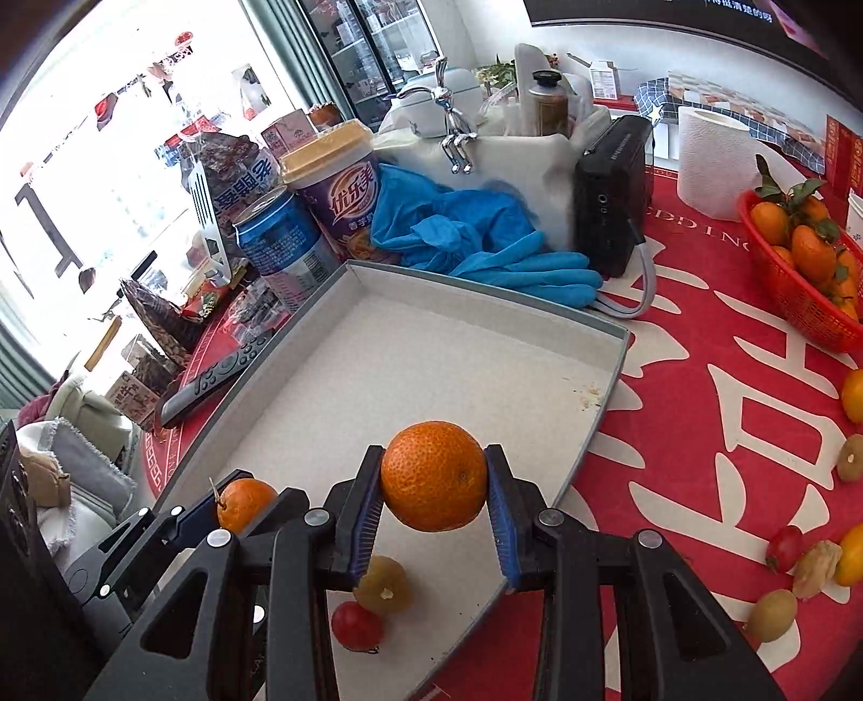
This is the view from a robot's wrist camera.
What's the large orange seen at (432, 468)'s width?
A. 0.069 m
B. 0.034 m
B
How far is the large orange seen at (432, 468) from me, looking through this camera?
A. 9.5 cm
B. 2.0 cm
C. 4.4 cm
A
